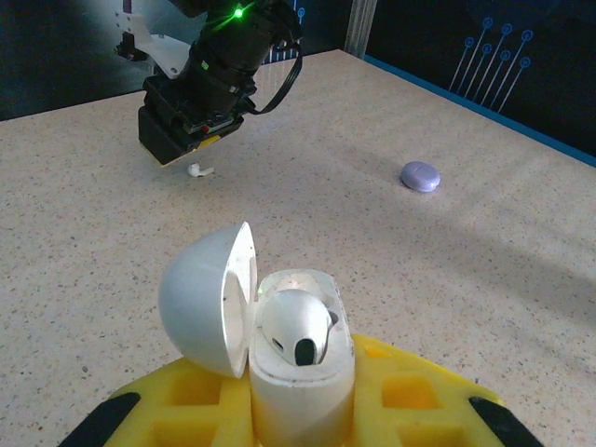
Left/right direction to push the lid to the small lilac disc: right.
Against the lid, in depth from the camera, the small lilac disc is farther.
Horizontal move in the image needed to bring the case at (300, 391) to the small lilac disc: right.
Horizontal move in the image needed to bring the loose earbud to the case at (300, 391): right.
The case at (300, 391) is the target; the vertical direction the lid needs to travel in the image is down.
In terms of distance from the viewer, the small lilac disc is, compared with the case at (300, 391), farther.
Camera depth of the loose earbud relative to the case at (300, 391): farther.
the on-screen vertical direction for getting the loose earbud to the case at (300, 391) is down
